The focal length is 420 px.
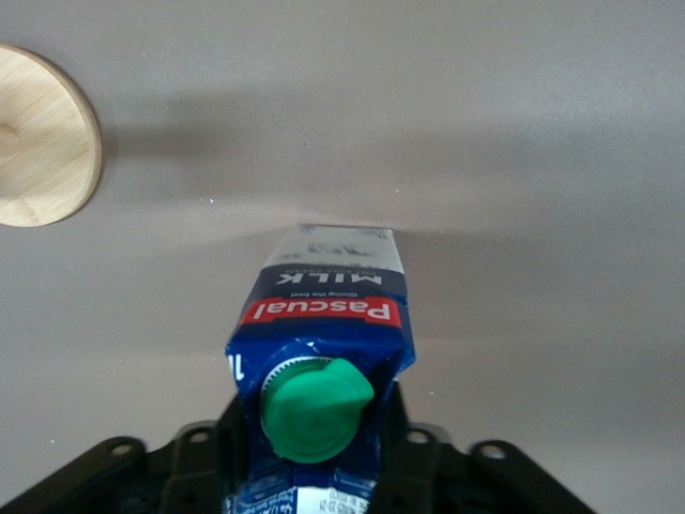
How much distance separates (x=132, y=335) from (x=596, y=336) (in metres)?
0.384

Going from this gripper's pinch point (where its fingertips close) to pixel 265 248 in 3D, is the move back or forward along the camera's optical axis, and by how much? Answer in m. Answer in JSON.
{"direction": "forward", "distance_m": 0.157}

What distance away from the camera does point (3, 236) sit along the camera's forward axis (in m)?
0.322

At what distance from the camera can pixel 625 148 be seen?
0.296 metres

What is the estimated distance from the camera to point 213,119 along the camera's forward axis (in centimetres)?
29.5

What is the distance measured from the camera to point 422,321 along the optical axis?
33.6 centimetres

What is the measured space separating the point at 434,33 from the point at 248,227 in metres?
0.189

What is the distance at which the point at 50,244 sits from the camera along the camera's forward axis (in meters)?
0.324

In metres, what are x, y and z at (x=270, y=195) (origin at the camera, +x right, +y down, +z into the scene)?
(-0.056, -0.049, 0.310)

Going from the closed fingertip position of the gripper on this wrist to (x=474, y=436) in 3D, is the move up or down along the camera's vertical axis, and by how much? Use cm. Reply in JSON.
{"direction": "down", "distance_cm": 9.3}

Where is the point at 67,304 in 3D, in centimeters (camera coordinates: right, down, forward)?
(-22.8, 3.5, 33.8)

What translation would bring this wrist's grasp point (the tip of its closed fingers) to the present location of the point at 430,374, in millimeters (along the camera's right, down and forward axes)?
(82, 33, 185)

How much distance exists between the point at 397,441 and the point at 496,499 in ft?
0.094

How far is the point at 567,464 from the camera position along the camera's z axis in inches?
14.70

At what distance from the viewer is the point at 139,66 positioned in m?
0.286

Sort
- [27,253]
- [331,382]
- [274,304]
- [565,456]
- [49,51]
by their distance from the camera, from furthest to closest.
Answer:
[565,456]
[27,253]
[49,51]
[274,304]
[331,382]

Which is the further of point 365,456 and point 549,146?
point 549,146

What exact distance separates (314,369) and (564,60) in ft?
0.915

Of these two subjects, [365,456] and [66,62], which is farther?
[66,62]

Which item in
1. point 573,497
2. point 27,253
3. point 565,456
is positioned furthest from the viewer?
point 565,456

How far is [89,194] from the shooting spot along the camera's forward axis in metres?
0.308

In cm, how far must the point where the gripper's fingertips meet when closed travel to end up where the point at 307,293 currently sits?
5.0

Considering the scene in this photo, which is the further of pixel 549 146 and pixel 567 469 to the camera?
pixel 567 469

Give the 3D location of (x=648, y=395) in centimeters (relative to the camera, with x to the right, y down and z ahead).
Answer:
(25.9, 11.5, 35.2)

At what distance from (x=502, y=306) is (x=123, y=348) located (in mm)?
316

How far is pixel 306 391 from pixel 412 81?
9.28 inches

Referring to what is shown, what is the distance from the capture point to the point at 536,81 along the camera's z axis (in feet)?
0.933
